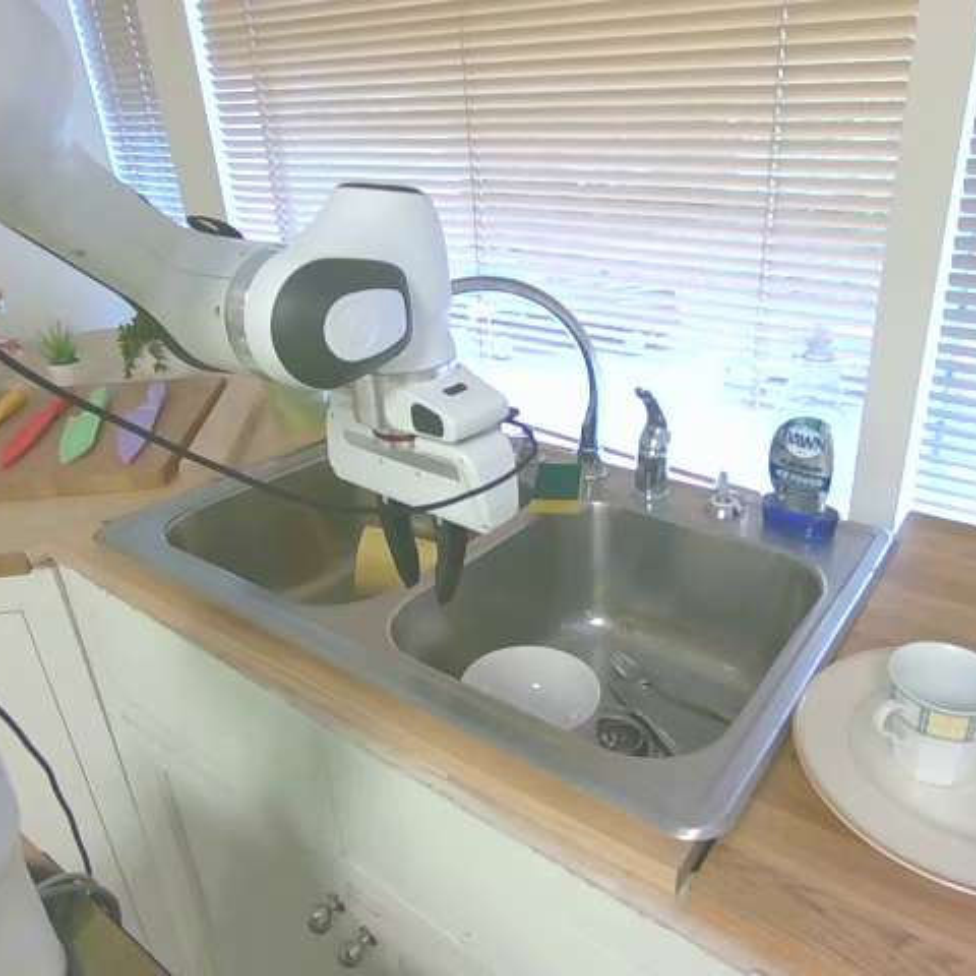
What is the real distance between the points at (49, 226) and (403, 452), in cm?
28.5
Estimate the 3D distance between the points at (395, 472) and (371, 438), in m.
0.038
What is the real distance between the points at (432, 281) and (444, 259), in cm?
2.3
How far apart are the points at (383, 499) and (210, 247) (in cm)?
25.1
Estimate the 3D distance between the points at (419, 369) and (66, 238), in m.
0.234
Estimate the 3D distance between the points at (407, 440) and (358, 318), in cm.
13.7
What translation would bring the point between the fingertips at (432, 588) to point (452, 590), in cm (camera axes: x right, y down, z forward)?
2.2, -0.2, -2.7
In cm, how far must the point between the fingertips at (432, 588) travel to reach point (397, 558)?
4.2
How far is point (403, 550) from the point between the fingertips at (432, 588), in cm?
4.5
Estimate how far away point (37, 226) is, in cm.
44.6
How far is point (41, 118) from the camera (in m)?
0.345
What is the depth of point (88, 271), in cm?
49.6
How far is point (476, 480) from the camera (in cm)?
59.7
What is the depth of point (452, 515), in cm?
63.9
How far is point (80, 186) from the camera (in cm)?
46.2
